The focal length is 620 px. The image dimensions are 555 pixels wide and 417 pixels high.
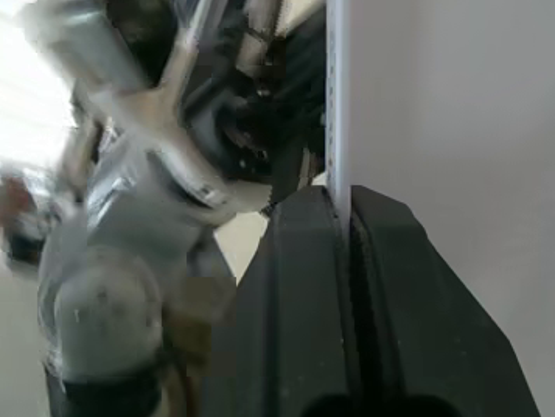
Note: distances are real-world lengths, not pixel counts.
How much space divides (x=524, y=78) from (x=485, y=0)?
0.016 m

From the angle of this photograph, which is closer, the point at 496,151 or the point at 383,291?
the point at 383,291

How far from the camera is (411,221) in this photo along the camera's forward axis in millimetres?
78

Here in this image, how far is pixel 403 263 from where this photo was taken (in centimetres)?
7.2

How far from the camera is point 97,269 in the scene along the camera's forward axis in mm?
280

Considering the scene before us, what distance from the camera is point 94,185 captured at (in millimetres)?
279

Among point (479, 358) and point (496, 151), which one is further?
point (496, 151)

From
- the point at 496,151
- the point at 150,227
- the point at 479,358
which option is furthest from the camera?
the point at 150,227

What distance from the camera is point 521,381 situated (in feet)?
0.209

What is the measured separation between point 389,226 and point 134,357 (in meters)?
0.248

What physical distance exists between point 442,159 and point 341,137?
0.027 m

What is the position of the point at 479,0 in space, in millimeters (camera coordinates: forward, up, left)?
(112, 39, -38)

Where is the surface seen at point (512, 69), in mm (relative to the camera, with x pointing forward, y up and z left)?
(112, 26, -44)

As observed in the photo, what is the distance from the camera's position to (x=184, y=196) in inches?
9.70

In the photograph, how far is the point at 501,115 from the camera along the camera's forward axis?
0.112 meters

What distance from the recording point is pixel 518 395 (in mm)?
62

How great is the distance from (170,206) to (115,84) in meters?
0.069

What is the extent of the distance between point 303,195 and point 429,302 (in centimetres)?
2.8

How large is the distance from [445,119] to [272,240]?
5.0 cm

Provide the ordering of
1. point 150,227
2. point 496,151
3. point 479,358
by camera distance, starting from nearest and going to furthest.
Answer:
point 479,358 < point 496,151 < point 150,227

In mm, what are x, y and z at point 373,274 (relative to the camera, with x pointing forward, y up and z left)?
(71, -7, -11)

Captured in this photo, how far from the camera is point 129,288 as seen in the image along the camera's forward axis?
0.933 feet
